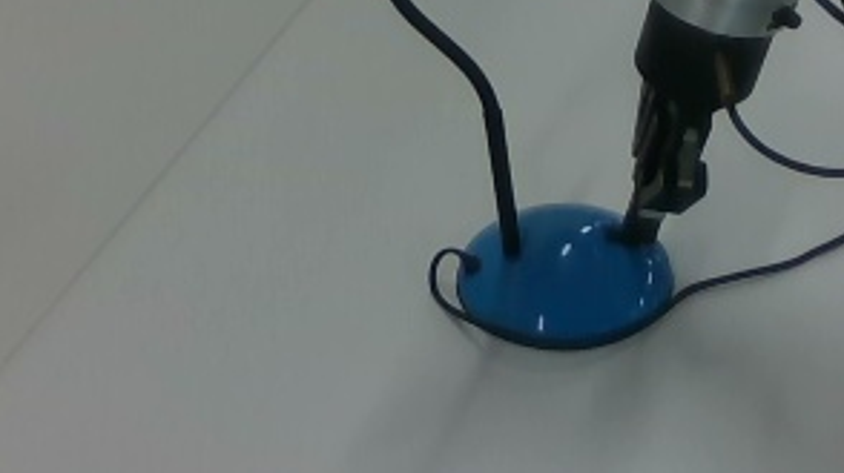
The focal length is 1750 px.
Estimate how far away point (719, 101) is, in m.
1.012
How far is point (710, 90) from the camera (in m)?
1.005
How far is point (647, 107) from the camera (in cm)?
106.7
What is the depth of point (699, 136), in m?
1.026
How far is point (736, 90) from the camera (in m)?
1.011
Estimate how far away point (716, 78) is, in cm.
100.1
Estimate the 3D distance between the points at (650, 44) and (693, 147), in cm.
6.6
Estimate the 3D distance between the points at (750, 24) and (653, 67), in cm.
6.8
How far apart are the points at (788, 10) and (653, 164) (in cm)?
13.9
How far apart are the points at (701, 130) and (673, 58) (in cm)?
5.0
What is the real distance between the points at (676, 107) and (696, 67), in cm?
3.6
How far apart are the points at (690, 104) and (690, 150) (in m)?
0.029
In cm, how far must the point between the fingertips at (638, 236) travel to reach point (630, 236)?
1.2
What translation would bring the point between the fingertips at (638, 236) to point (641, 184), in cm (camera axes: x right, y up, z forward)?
-0.3, 3.3, -4.3
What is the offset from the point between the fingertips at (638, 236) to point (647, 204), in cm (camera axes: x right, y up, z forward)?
-0.2, 2.1, -6.4
